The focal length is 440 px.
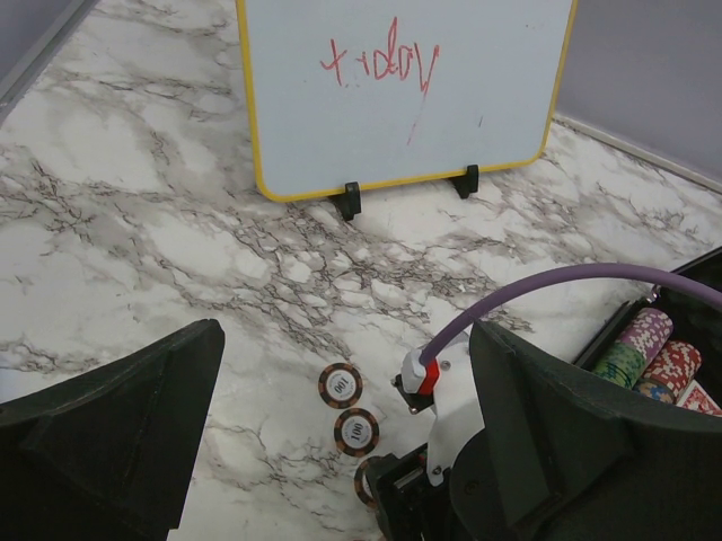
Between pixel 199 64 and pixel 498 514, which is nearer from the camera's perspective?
pixel 498 514

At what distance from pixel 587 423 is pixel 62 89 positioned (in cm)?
52.1

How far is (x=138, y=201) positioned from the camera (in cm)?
40.1

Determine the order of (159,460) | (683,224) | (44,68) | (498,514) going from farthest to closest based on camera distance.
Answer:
(683,224)
(44,68)
(498,514)
(159,460)

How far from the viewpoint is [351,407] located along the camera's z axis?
38.5cm

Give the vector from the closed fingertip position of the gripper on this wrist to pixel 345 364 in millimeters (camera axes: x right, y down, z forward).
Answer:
(-10, 61, 249)

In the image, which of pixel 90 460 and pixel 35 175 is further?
pixel 35 175

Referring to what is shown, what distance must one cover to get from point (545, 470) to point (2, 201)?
451 millimetres

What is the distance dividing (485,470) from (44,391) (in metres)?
0.153

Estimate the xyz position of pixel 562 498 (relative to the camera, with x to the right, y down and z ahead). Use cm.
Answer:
(3.7, 4.2, 8.2)

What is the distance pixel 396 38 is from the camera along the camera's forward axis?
0.393m

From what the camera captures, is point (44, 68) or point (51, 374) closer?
point (51, 374)

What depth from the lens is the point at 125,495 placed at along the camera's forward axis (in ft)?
0.292

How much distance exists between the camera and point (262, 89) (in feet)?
1.194

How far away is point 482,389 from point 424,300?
31.5 cm

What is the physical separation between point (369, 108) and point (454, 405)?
11.44 inches

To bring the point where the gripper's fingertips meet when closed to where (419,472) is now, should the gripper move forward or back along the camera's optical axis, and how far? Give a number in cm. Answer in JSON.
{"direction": "forward", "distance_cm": 10.5}

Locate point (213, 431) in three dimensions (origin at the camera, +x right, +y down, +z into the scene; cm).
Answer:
(-11.9, 12.2, 34.6)

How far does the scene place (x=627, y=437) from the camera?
0.203ft

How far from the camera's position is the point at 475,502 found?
0.166m

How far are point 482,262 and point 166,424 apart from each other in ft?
1.394

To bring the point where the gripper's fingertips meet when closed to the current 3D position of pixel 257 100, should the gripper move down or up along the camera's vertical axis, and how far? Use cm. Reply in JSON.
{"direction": "up", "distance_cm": 16.5}

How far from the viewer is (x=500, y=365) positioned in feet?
0.383

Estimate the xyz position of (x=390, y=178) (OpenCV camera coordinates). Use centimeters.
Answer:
(2.7, -10.1, 45.7)

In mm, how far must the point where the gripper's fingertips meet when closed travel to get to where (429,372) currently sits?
109

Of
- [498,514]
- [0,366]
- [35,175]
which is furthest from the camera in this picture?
[35,175]

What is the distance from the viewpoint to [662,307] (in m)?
0.487
